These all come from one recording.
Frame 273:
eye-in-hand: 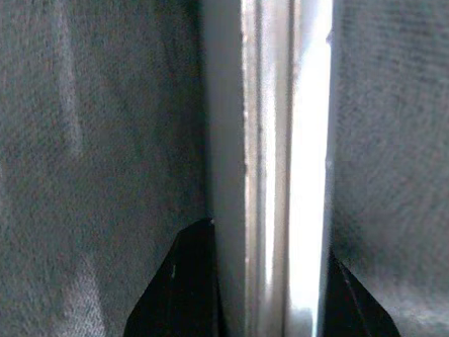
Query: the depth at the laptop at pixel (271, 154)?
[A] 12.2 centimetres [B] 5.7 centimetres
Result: [B]
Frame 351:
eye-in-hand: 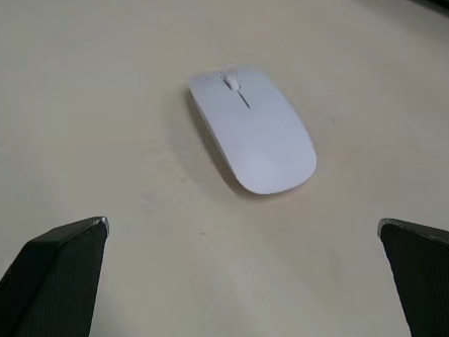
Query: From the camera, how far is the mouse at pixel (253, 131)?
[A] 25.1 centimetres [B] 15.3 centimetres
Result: [A]
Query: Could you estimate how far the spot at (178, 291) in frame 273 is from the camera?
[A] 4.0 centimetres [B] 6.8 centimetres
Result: [B]
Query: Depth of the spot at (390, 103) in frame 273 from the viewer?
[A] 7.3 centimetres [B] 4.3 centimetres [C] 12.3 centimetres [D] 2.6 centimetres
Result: [A]
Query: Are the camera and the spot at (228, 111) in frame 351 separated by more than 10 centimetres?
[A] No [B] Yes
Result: [B]
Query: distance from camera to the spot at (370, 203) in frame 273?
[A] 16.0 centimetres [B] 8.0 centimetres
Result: [B]
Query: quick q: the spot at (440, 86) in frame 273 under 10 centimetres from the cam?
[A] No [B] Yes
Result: [B]
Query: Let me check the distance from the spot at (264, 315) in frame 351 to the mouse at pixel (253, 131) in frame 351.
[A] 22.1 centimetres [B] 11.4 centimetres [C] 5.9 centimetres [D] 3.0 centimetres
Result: [B]
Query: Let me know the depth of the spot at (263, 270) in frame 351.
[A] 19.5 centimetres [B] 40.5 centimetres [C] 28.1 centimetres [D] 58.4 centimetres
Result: [A]
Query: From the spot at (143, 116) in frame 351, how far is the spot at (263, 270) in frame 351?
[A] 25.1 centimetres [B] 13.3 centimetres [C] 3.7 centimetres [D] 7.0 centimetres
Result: [B]
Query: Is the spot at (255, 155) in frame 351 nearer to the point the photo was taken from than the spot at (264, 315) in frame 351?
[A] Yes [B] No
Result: [B]
